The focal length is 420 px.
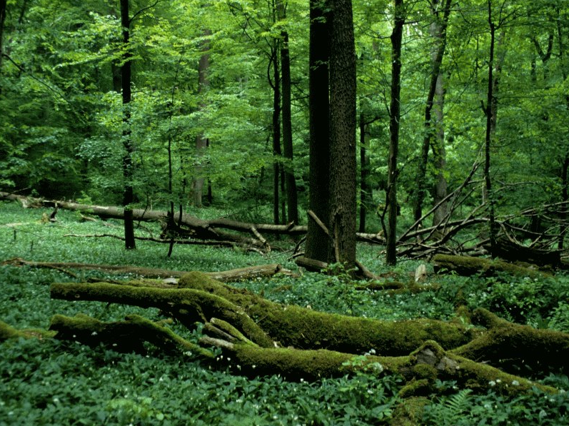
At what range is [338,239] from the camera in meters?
8.83

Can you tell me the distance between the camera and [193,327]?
582 cm

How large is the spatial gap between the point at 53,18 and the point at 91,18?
1116 centimetres

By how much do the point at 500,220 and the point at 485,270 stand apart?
351 cm

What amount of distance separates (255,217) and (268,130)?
442 centimetres

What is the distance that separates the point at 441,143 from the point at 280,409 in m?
11.7

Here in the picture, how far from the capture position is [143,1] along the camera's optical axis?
62.4ft

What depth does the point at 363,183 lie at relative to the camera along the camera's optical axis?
2217cm

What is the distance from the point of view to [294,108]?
2539 centimetres

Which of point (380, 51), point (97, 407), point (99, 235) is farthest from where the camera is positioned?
point (99, 235)

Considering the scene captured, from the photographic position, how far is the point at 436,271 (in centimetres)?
1010

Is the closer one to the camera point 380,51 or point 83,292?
point 83,292

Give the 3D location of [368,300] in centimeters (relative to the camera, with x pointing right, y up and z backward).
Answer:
(145, -151, -723)

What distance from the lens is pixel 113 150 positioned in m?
11.5

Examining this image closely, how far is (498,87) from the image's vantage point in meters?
13.1

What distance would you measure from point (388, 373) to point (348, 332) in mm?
904

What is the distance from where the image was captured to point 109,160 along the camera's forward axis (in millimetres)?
11660

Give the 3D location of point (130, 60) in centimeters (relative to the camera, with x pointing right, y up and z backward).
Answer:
(-427, 422, -1180)

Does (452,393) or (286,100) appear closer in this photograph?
(452,393)

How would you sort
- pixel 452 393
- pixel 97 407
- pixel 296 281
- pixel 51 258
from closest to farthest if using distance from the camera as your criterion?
pixel 97 407, pixel 452 393, pixel 296 281, pixel 51 258

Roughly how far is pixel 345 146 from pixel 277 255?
6.96 m

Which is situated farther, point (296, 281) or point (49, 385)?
point (296, 281)

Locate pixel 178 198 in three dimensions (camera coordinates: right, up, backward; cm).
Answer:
(-308, 43, -1221)
